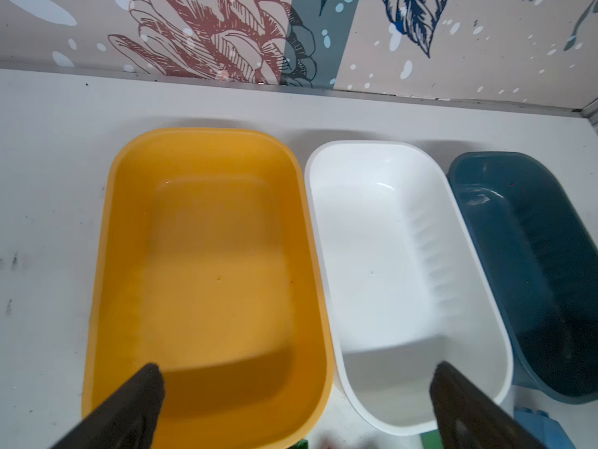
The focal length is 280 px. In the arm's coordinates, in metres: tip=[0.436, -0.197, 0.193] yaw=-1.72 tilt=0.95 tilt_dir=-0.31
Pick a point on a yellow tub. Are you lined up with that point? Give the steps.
Yellow tub: pixel (201, 254)
Where the gripper would land if lowered vertically: (249, 370)
Error right in the picture ≈ -0.054 m
Error up in the picture ≈ 0.097 m
Picture right, in the arm's axes = (cos(yaw), sin(yaw)) = (cos(-1.72), sin(-1.72)) = (-0.149, -0.989)
Picture up, in the arm's axes = (-sin(yaw), cos(yaw)) = (0.989, -0.149)
Move = error right · picture right + error up · picture up = -0.054 · (-0.149, -0.989) + 0.097 · (0.989, -0.149) = (0.104, 0.039) m
Goal = tip + move = (0.436, -0.197) + (0.104, 0.039) = (0.540, -0.158) m
Distance to move = √(0.104² + 0.039²) = 0.111 m
Lined up (within 0.02 m)? 0.111 ≥ 0.02, so no
